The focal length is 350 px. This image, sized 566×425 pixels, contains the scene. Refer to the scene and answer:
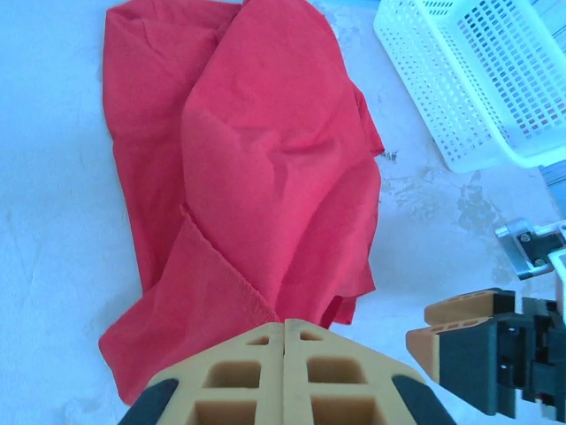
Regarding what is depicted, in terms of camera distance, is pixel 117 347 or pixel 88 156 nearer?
pixel 117 347

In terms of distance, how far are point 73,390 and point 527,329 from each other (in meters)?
0.324

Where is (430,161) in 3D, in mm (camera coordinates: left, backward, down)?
(-217, -493, -70)

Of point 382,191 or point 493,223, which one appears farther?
point 493,223

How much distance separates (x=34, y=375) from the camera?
254mm

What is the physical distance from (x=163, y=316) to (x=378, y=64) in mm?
469

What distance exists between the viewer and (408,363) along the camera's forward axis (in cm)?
37.0

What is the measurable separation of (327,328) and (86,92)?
13.27 inches

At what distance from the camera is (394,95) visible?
515 mm

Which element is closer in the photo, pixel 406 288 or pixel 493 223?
pixel 406 288

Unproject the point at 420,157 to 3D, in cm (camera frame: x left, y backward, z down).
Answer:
(-20.1, -48.8, -7.5)

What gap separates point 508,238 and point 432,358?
0.102 metres

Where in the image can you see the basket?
(478, 80)

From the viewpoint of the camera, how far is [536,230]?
0.238m

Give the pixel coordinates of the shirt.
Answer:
(265,168)

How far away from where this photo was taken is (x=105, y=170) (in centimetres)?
32.5

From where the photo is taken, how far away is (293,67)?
0.377 m

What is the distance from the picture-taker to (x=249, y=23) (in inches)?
14.66

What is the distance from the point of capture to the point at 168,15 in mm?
385
